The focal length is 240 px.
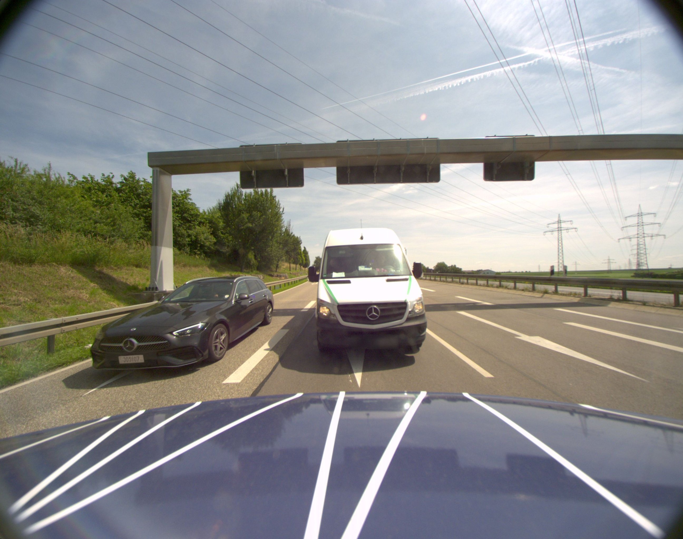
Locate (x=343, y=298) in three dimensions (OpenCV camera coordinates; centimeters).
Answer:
(2, 44, 408)

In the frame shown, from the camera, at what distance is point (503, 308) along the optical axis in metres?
9.09

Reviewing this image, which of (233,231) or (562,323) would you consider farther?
(233,231)

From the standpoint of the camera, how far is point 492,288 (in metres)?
15.3

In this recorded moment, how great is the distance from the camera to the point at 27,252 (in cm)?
804

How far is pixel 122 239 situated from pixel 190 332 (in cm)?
1284

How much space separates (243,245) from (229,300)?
58.6ft

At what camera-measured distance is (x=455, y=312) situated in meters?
8.61

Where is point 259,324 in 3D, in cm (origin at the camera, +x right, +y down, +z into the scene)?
(-246, 154, 709)

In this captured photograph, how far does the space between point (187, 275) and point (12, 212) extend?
705 centimetres

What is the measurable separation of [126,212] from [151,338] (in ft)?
43.1

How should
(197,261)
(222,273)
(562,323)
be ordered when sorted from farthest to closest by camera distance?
(222,273) > (197,261) > (562,323)

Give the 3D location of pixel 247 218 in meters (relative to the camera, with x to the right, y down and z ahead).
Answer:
(-8.41, -4.76, 21.24)

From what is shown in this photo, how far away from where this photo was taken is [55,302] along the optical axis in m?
7.11

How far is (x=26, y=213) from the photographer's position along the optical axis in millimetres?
8944

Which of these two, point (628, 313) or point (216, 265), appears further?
point (216, 265)

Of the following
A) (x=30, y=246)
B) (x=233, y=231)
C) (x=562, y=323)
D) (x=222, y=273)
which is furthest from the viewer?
(x=233, y=231)

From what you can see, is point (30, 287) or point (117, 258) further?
point (117, 258)

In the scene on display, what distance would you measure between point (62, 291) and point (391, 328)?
10.6 metres

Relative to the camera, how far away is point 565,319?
279 inches

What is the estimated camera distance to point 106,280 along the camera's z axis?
380 inches

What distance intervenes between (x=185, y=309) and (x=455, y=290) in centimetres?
1545

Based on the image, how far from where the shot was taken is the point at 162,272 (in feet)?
33.3
